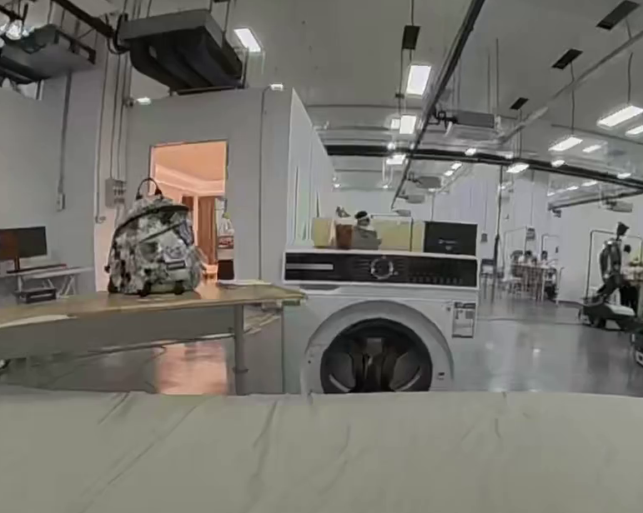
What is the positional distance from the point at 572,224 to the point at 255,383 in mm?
7031

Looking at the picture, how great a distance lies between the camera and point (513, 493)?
0.471 meters

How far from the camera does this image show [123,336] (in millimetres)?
1113

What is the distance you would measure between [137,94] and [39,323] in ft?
21.977

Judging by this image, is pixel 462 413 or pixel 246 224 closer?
pixel 462 413

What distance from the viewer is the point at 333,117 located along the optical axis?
8.665 meters

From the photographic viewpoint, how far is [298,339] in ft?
4.686

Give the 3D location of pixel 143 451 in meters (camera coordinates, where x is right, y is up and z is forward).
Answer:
(-0.264, -0.264, 0.616)

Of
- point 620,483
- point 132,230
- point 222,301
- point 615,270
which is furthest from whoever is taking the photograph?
point 615,270

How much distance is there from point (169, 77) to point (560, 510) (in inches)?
253.68

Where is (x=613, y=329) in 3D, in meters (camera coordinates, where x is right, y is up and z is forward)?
(3.961, -0.785, 5.628)

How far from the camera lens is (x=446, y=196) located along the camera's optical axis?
7.918m

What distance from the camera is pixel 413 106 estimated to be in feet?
27.381

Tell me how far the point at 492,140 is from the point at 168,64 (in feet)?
17.499

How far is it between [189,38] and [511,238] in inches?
220.00

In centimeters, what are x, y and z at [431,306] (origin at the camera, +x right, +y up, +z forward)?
(32.5, -14.1, 138.1)

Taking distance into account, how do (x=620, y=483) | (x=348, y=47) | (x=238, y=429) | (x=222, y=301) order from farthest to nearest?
(x=348, y=47) > (x=222, y=301) > (x=238, y=429) > (x=620, y=483)

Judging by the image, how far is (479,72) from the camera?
27.619 feet

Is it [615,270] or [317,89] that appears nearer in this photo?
[615,270]

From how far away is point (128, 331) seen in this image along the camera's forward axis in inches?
43.76

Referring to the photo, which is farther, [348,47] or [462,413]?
[348,47]

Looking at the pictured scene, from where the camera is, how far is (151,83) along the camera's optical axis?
22.151 ft

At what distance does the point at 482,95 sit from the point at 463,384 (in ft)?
26.850
